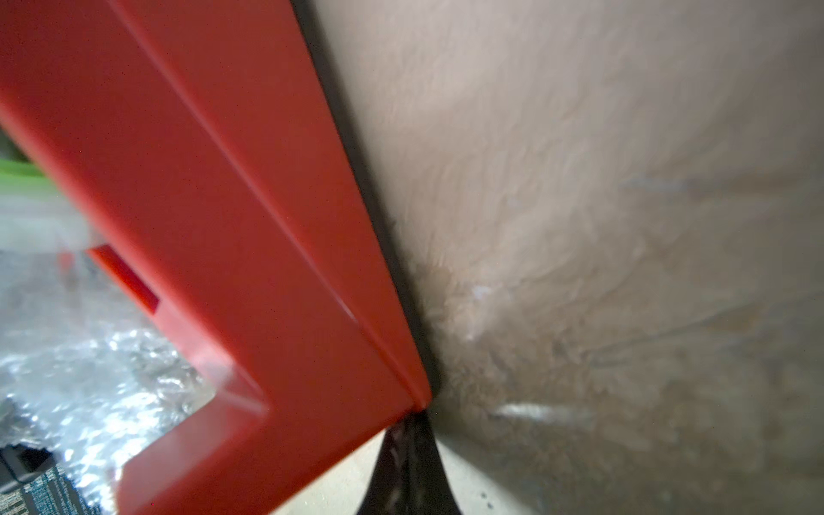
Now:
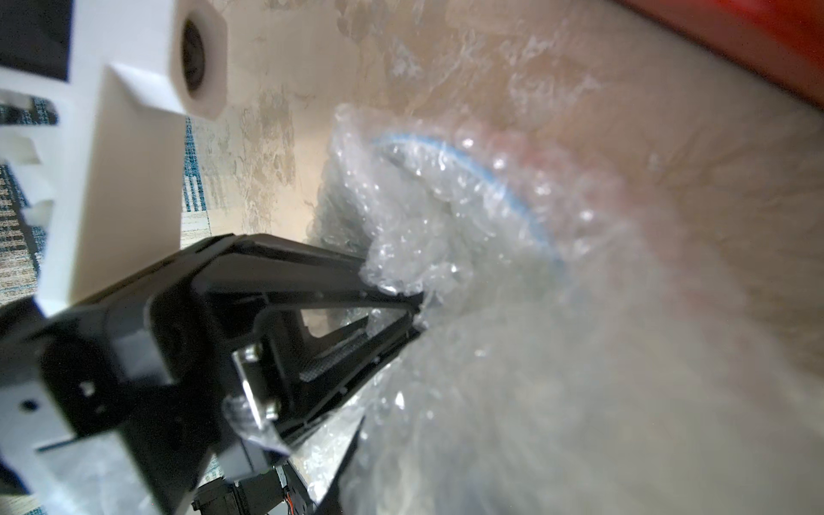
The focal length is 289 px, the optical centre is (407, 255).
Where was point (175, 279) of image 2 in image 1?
moved
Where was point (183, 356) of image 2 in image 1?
moved
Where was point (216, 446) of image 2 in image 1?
moved
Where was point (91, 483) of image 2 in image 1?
out of view
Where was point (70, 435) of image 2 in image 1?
out of view
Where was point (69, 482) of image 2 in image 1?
out of view
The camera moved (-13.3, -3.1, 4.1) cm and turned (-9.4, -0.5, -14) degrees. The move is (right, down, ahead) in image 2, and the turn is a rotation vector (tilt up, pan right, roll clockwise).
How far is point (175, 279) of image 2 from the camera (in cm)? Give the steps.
In image 1: it moved, so can't triangulate
Depth ≈ 7.9 cm
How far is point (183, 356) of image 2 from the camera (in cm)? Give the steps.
In image 1: it moved, so can't triangulate
Depth ≈ 7.5 cm
